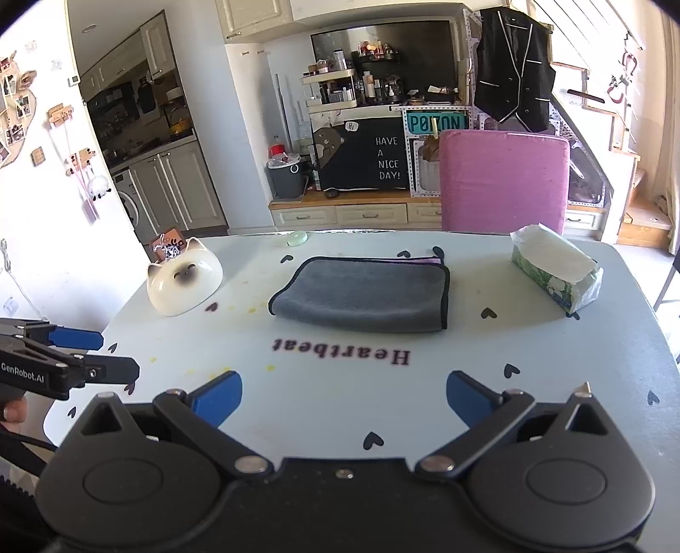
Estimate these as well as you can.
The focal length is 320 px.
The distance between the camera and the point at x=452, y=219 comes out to 5.4 ft.
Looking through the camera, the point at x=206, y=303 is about 2.0 ft away.
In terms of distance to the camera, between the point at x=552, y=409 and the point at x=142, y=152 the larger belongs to the point at x=142, y=152.
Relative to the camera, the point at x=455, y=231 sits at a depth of 5.5 ft.
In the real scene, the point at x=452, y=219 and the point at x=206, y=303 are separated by 4.6 ft, point to point.
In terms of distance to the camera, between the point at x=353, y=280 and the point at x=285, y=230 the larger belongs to the point at x=285, y=230.
